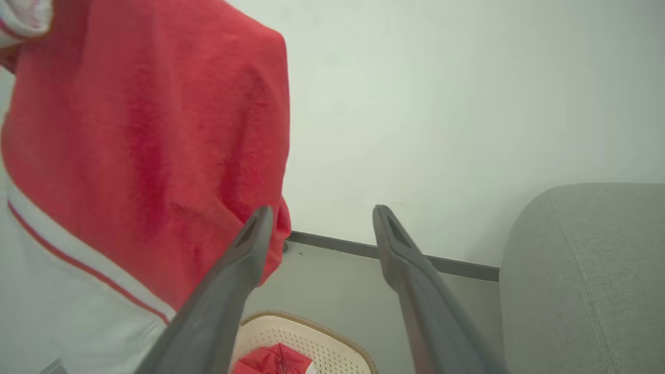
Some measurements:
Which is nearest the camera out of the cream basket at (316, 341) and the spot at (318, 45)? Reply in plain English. Of the spot at (318, 45) and the cream basket at (316, 341), the one nearer the lens is the cream basket at (316, 341).
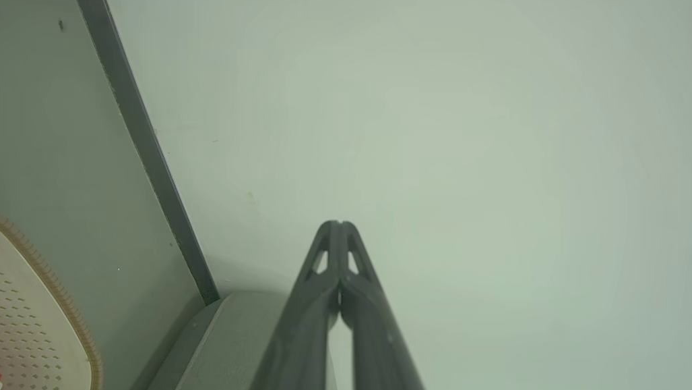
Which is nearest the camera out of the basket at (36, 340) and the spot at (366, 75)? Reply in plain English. Of the spot at (366, 75) and the basket at (36, 340), the one nearer the lens is the basket at (36, 340).
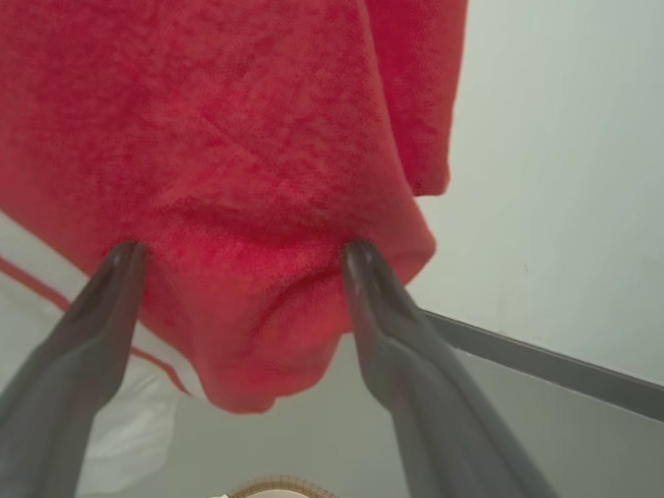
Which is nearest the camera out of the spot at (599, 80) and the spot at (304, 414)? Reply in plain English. Of the spot at (304, 414) and the spot at (599, 80), the one nearer the lens is the spot at (599, 80).
